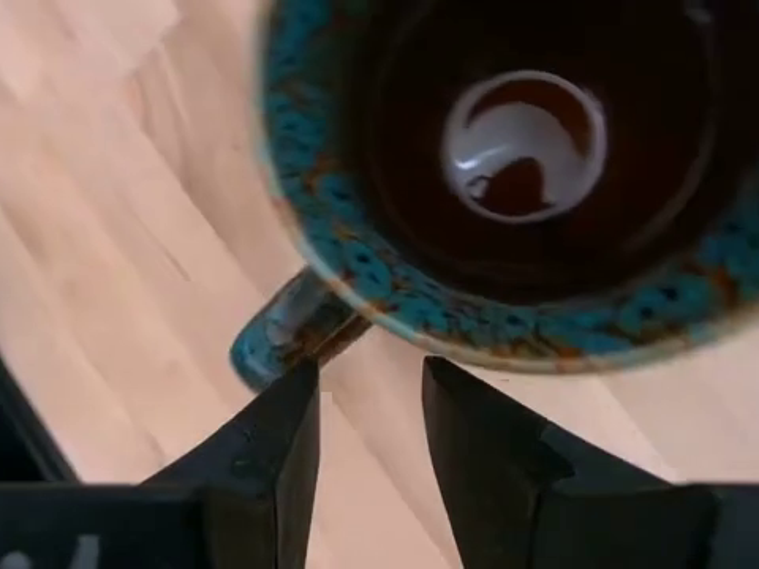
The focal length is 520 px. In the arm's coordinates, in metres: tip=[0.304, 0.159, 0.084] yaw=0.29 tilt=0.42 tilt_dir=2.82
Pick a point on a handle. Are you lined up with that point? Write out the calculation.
Handle: at (305, 326)
Where the gripper would land: (440, 308)
Gap right in the picture ≈ -0.013 m
Gap up in the picture ≈ 0.011 m (measured in the arm's xy plane; from this camera angle, the point appears below the landing spot)
Picture right, in the arm's axes = (cos(yaw), sin(yaw)) = (cos(0.29), sin(0.29)) = (0.958, 0.286)
Picture up, in the arm's axes = (-sin(yaw), cos(yaw)) = (-0.286, 0.958)
Move = gap right × picture right + gap up × picture up = -0.013 × (0.958, 0.286) + 0.011 × (-0.286, 0.958) = (-0.016, 0.007) m
Goal = tip + move = (0.304, 0.159) + (-0.016, 0.007) = (0.288, 0.166) m
Distance to move = √((-0.016)² + 0.007²) = 0.017 m
Lined up (within 0.02 m)? 0.017 < 0.02, so yes
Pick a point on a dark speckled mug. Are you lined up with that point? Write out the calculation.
Dark speckled mug: at (389, 301)
Where the gripper would land: (440, 308)
Gap right in the picture ≈ 0.006 m (measured in the arm's xy plane; from this camera angle, the point appears left of the landing spot)
Gap up in the picture ≈ 0.019 m
Picture right, in the arm's axes = (cos(yaw), sin(yaw)) = (cos(0.29), sin(0.29)) = (0.958, 0.286)
Picture up, in the arm's axes = (-sin(yaw), cos(yaw)) = (-0.286, 0.958)
Move = gap right × picture right + gap up × picture up = 0.006 × (0.958, 0.286) + 0.019 × (-0.286, 0.958) = (0.000, 0.020) m
Goal = tip + move = (0.304, 0.159) + (0.000, 0.020) = (0.304, 0.179) m
Distance to move = √(0.000² + 0.020²) = 0.02000 m
Lined up (within 0.02 m)? 0.02000 ≥ 0.02, so no
